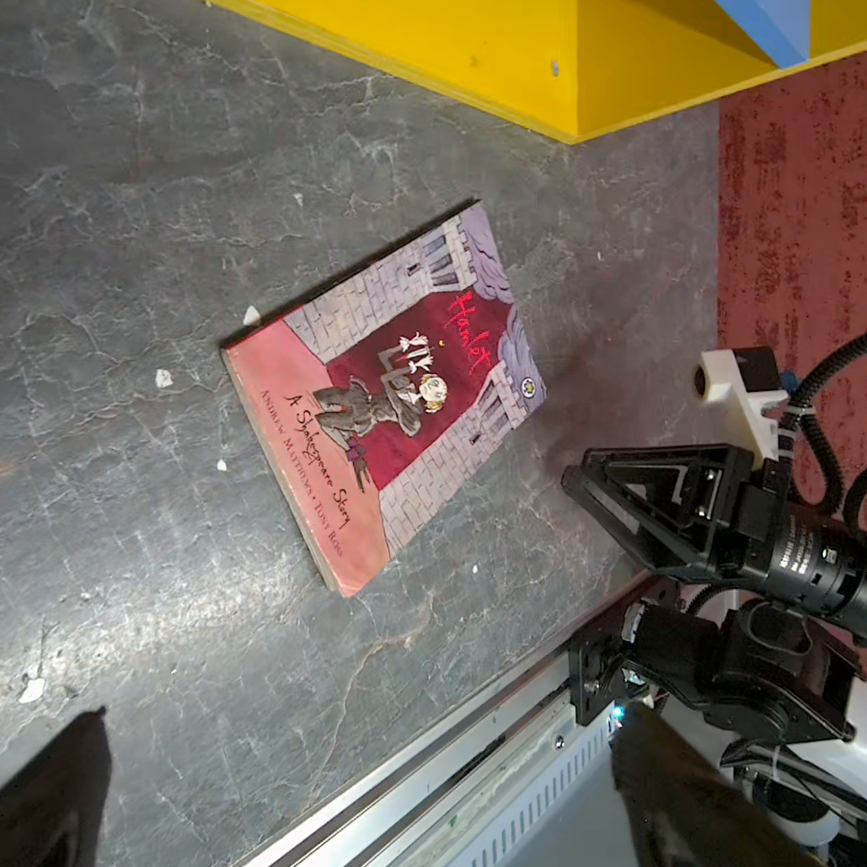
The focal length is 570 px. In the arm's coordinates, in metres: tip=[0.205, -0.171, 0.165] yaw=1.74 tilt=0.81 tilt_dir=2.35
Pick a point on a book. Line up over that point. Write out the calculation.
Book: at (388, 382)
Going straight down, the gripper lands at: (80, 550)
Offset right in the picture ≈ 0.154 m
Offset up in the picture ≈ 0.060 m
Picture right, in the arm's axes = (cos(yaw), sin(yaw)) = (cos(1.74), sin(1.74)) = (-0.168, 0.986)
Picture up, in the arm's axes = (-sin(yaw), cos(yaw)) = (-0.986, -0.168)
Move = offset right × picture right + offset up × picture up = 0.154 × (-0.168, 0.986) + 0.060 × (-0.986, -0.168) = (-0.085, 0.142) m
New position = tip + move = (0.205, -0.171) + (-0.085, 0.142) = (0.120, -0.029) m
Distance to move = √((-0.085)² + 0.142²) = 0.165 m
Lined up already (within 0.02 m)? 0.165 ≥ 0.02, so no
